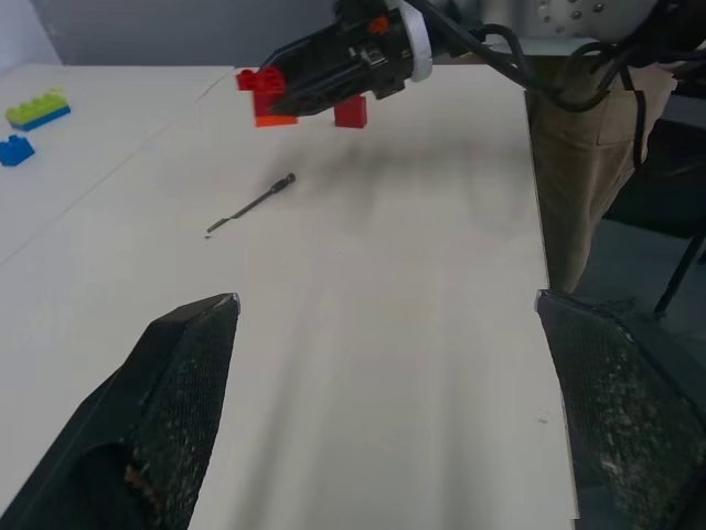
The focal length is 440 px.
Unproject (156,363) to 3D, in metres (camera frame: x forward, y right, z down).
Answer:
(0.067, -0.030, 0.015)

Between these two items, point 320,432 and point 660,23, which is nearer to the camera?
point 320,432

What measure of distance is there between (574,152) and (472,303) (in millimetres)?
559

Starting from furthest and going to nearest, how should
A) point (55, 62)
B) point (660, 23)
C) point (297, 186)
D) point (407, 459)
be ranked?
point (55, 62) → point (297, 186) → point (660, 23) → point (407, 459)

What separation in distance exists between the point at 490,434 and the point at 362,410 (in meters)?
0.06

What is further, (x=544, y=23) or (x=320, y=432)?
(x=544, y=23)

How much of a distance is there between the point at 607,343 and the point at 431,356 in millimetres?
159

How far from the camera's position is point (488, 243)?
0.29 meters

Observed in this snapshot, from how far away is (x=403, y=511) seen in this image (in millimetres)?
177

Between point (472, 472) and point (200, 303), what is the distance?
5.93 inches

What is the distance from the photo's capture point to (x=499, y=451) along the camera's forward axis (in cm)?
19.2

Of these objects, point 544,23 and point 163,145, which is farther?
point 163,145

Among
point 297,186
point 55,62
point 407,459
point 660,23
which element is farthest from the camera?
point 55,62

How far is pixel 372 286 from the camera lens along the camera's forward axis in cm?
27.0

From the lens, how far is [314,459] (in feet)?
0.64

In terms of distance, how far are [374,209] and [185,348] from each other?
268mm

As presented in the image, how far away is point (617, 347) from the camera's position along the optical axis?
72 mm

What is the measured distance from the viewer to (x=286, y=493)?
18.6cm

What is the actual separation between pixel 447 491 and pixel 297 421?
7.5 cm

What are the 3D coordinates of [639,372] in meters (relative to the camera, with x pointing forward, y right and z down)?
(0.067, 0.044, 0.016)

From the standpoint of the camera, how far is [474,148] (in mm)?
382

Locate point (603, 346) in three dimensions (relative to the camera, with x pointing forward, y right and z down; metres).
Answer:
(0.076, 0.044, 0.014)

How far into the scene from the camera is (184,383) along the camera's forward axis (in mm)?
71
